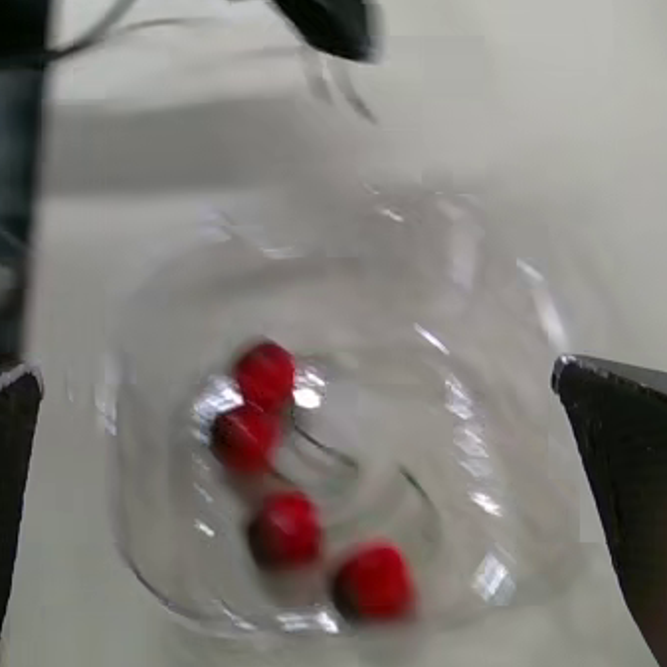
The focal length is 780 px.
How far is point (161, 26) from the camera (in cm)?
49.7
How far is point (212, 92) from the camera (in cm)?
45.8
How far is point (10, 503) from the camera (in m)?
0.09
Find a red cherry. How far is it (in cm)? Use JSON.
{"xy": [285, 537], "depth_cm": 30.3}
